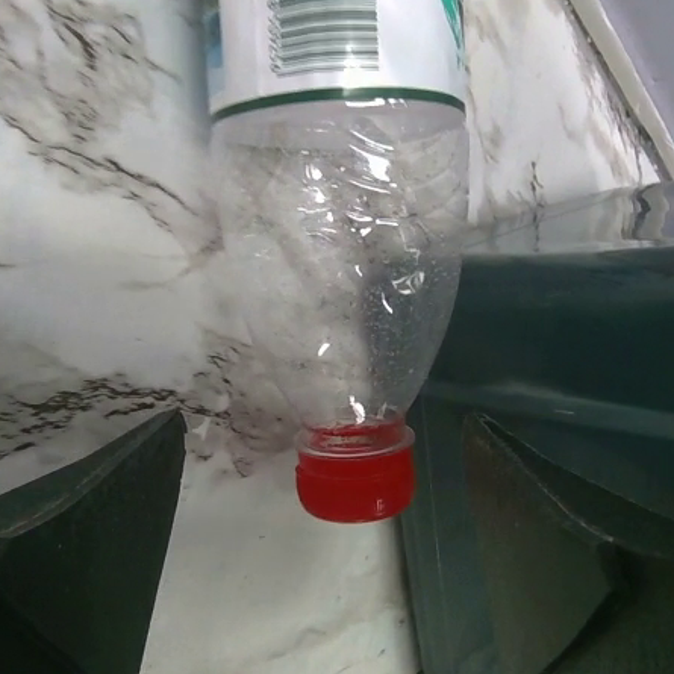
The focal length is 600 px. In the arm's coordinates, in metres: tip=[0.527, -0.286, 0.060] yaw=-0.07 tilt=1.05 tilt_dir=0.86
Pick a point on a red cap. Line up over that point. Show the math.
Red cap: pixel (355, 486)
Where the gripper would land: (286, 418)
Gap right in the picture ≈ 0.006 m
Gap up in the picture ≈ -0.016 m
Picture right, in the arm's axes = (cos(yaw), sin(yaw)) = (cos(-0.07), sin(-0.07)) = (0.998, -0.070)
Picture up, in the arm's axes = (-sin(yaw), cos(yaw)) = (0.070, 0.998)
Move = gap right × picture right + gap up × picture up = 0.006 × (0.998, -0.070) + (-0.016) × (0.070, 0.998) = (0.005, -0.016) m
New position = tip + move = (0.527, -0.286) + (0.005, -0.016) = (0.532, -0.302) m
Length of the move = √(0.005² + (-0.016)²) = 0.017 m
Lined up before the move (within 0.02 m)? 0.017 < 0.02, so yes
